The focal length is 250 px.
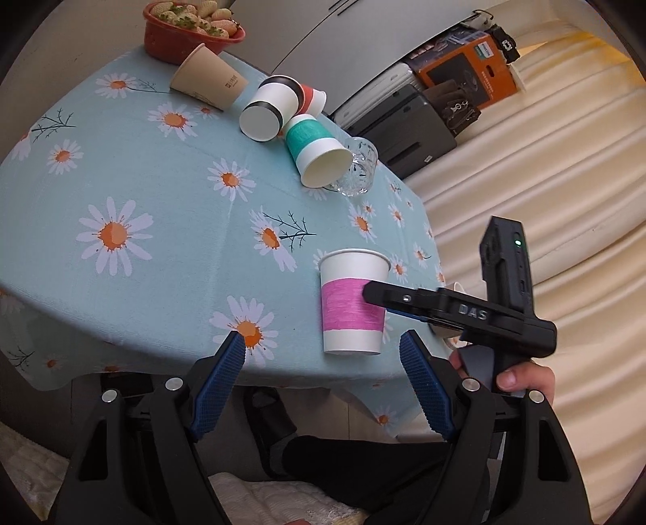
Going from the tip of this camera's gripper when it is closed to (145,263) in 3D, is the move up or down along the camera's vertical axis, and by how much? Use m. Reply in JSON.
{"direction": "up", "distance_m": 0.039}

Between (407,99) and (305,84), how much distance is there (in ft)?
2.225

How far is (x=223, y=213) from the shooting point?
216mm

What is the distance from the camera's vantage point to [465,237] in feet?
3.382

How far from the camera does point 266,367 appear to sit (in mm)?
190

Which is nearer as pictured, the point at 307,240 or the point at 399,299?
the point at 399,299

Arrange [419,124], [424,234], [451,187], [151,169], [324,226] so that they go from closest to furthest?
[151,169] → [324,226] → [424,234] → [419,124] → [451,187]

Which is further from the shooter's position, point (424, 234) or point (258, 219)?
point (424, 234)

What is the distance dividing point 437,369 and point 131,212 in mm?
223

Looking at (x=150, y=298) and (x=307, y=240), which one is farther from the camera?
(x=307, y=240)

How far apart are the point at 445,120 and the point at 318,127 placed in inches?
44.74

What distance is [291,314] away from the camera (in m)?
0.229

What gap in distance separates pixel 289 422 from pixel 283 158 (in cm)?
54.8

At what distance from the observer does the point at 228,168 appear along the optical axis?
0.239m

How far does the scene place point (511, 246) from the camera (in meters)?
0.164

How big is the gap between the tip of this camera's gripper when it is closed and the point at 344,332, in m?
0.085

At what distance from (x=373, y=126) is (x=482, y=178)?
644mm

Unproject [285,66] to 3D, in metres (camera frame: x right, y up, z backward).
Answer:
(-0.242, 1.262, -1.155)

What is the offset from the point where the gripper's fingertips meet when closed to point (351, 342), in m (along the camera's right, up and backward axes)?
(0.024, -0.027, -0.077)

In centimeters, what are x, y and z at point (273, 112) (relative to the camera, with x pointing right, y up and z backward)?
(-6.0, 18.6, -24.8)

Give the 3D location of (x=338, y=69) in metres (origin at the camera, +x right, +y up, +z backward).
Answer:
(0.092, 1.251, -1.182)

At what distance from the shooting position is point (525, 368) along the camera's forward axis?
13.0 cm

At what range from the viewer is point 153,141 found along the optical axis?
179 mm

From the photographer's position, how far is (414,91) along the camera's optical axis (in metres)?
1.004

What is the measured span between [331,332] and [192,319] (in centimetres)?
12.0

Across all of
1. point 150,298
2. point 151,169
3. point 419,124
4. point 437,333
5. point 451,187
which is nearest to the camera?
point 150,298

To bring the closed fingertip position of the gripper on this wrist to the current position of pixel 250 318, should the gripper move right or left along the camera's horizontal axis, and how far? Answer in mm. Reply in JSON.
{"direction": "left", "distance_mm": 61}
